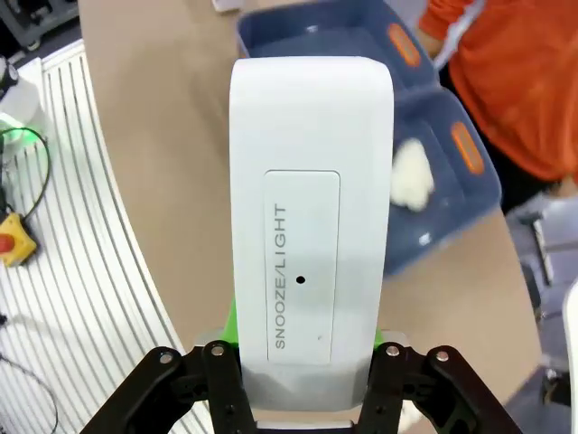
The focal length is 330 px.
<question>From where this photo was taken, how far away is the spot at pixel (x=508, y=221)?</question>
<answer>approx. 1.628 metres</answer>
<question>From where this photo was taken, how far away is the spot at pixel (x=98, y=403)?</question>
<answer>approx. 0.488 metres</answer>
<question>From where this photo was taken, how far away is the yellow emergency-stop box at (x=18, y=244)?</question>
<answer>approx. 0.455 metres</answer>
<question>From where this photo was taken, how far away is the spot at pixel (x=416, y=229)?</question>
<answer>approx. 0.487 metres</answer>
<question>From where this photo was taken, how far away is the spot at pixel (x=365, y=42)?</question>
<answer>approx. 0.524 metres</answer>
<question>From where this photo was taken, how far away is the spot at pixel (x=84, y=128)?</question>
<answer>approx. 0.567 metres</answer>
